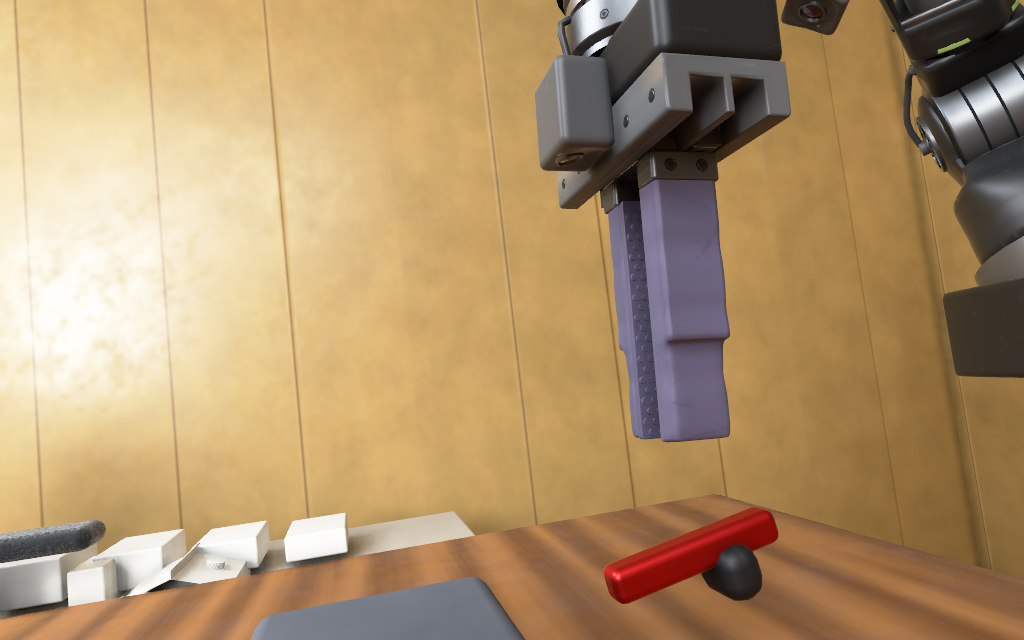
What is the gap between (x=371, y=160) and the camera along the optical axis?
1947 mm

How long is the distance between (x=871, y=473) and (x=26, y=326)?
259.8 centimetres

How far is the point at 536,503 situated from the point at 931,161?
1861 millimetres

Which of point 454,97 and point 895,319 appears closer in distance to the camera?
point 454,97

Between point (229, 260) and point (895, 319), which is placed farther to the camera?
point (895, 319)

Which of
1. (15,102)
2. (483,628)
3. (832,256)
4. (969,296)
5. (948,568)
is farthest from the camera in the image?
(832,256)

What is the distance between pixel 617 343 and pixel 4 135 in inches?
70.87

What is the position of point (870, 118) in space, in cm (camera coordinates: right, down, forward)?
(131.8, -74.1, 239.9)

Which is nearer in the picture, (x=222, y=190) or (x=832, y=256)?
(x=222, y=190)

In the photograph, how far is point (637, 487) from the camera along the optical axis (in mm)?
2032

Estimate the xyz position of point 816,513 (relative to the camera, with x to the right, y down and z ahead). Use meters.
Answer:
(1.013, 0.644, 2.170)

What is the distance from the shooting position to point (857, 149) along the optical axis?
2.37m

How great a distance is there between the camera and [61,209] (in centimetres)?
173.6

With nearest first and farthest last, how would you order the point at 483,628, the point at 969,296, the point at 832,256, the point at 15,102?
the point at 483,628 < the point at 969,296 < the point at 15,102 < the point at 832,256

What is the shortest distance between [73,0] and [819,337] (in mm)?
2496

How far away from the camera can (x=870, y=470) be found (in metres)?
2.24

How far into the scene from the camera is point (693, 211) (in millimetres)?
243

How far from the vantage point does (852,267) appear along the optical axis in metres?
2.31

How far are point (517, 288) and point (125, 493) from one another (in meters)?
1.20

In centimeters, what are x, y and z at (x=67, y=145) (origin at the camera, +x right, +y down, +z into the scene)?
(-119.7, -47.0, 175.7)

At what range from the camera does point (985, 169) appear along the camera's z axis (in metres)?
0.58

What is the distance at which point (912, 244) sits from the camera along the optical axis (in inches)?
93.79

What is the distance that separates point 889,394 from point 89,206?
2.58m
